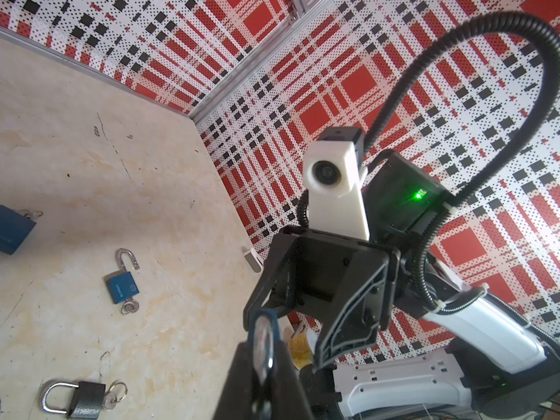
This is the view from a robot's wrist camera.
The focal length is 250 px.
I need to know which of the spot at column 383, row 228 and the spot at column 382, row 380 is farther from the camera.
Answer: The spot at column 382, row 380
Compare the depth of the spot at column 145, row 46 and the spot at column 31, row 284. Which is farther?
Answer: The spot at column 145, row 46
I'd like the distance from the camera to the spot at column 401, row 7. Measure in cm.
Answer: 68.8 cm
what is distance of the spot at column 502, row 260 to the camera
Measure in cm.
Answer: 63.9 cm
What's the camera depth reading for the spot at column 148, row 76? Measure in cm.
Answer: 67.4 cm
